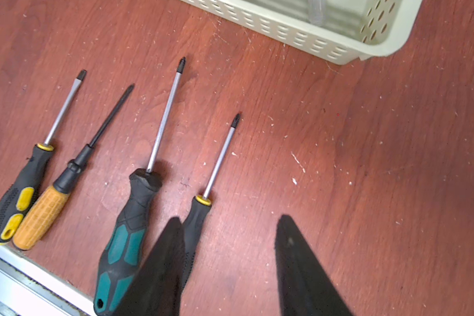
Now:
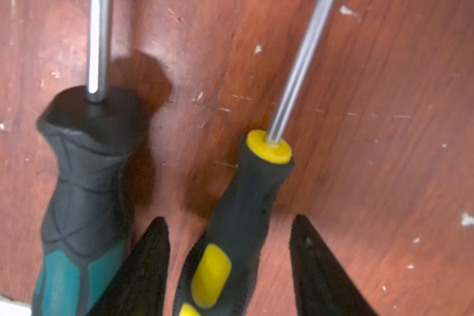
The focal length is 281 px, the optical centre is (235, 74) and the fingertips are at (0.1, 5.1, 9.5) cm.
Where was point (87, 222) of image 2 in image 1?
[136, 215]
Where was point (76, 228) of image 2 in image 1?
[132, 216]
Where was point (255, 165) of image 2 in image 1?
[197, 205]
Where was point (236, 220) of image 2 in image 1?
[187, 227]
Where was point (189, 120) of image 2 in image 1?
[177, 189]
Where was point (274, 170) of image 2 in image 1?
[204, 207]
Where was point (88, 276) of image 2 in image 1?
[129, 239]
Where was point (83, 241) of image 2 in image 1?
[132, 222]
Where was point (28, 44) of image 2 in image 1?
[127, 153]
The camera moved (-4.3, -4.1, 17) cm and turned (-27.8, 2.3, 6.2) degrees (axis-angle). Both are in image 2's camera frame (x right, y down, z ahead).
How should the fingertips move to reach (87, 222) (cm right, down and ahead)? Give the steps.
In image 1: (136, 215)
Lens distortion: small, but non-square pixels can throw off triangulation
Depth by eye ≈ 8.1 cm
Right of the camera ≈ -4.2 cm
Down from the camera ≈ 4.0 cm
From the fingertips = (right, down, depth) − fingertips = (-4.2, 4.0, 8.1) − (0.1, 5.1, 9.5) = (-4.3, -1.1, -1.4) cm
Would the fingertips close on that exact spot? maybe
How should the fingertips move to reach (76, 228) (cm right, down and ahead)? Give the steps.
In image 1: (132, 216)
Lens distortion: small, but non-square pixels can throw off triangulation
Depth by eye ≈ 8.0 cm
Right of the camera ≈ -4.5 cm
Down from the camera ≈ 4.1 cm
From the fingertips = (right, down, depth) − fingertips = (-4.5, 4.1, 8.0) − (0.1, 5.1, 9.5) = (-4.6, -1.0, -1.5) cm
Would the fingertips close on that exact spot? maybe
